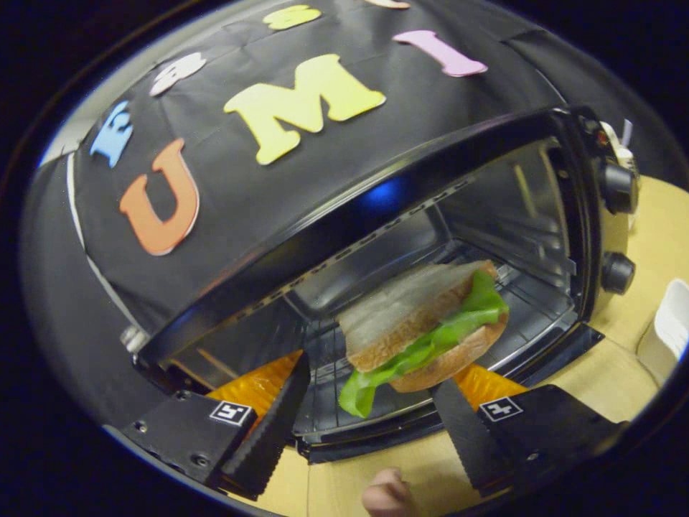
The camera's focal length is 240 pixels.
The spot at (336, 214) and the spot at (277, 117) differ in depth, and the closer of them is the spot at (336, 214).
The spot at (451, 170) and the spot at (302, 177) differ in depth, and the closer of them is the spot at (451, 170).
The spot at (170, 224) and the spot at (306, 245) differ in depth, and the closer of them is the spot at (306, 245).
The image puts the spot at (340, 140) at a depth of 44.5 centimeters.
